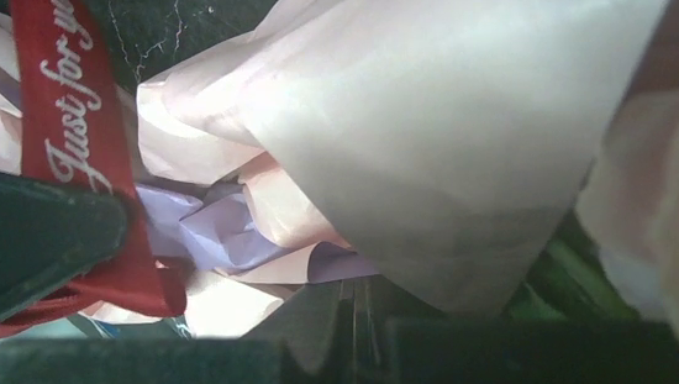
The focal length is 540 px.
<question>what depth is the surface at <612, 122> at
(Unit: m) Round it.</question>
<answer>0.07 metres.</answer>
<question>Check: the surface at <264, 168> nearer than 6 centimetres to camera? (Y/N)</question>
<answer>N.</answer>
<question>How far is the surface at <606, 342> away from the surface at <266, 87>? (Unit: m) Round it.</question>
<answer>0.07 metres.</answer>
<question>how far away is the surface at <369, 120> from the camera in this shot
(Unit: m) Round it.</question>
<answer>0.08 metres.</answer>
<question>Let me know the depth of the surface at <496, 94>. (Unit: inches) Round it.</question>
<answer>3 inches.</answer>
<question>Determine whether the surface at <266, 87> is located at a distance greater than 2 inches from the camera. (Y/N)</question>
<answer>Y.</answer>
